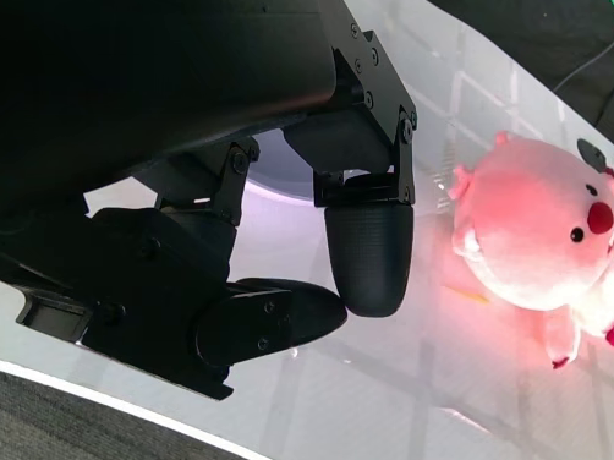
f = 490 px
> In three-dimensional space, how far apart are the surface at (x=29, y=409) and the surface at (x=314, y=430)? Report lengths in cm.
72.4cm
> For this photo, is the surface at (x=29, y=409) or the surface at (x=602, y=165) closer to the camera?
the surface at (x=602, y=165)
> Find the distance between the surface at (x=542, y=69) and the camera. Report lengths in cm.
89.8cm
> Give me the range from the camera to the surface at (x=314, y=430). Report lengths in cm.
24.6cm
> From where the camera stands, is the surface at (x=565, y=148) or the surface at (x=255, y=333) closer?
the surface at (x=255, y=333)
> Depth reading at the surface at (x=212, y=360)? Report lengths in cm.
9.9cm
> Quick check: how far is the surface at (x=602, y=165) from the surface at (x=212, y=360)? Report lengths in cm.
66.9cm
